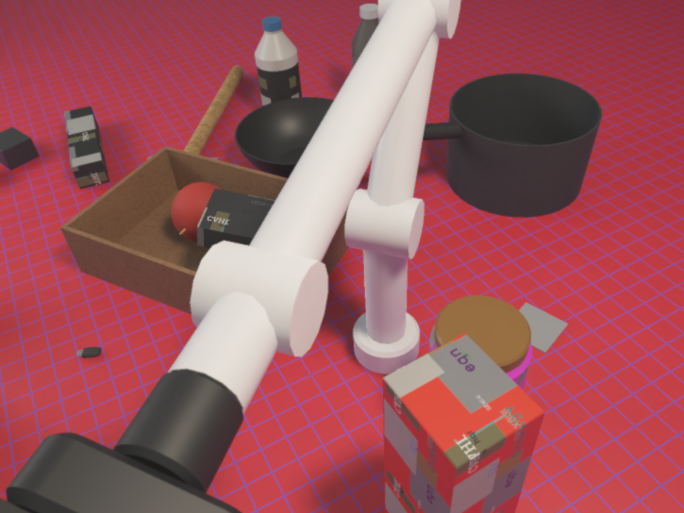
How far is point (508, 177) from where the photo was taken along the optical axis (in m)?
0.79

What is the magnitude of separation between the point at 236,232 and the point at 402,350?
0.23 m

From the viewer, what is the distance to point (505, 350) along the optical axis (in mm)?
487

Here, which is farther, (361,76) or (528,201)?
(528,201)

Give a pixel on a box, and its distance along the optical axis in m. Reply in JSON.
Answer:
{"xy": [231, 218], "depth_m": 0.715}

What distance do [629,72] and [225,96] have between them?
74.4 cm

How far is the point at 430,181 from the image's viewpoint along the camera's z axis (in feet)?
2.95

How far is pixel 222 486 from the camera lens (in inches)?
22.21

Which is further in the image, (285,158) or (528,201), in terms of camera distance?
(285,158)

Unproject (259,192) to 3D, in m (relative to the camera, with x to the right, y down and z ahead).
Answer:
(-0.112, -0.087, 0.830)

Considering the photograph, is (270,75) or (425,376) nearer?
(425,376)

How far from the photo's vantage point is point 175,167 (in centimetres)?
88.3

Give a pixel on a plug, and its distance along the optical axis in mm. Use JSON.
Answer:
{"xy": [90, 352], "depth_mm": 684}

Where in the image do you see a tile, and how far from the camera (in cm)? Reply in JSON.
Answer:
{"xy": [542, 327], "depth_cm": 68.0}

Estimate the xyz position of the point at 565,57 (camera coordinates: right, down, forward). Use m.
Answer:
(0.434, -0.386, 1.176)

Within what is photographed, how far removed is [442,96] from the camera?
3.572 feet

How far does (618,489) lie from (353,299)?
1.114 ft

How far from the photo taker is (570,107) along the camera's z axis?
2.874ft

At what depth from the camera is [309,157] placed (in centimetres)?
38.1

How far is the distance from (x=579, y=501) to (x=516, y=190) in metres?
0.40
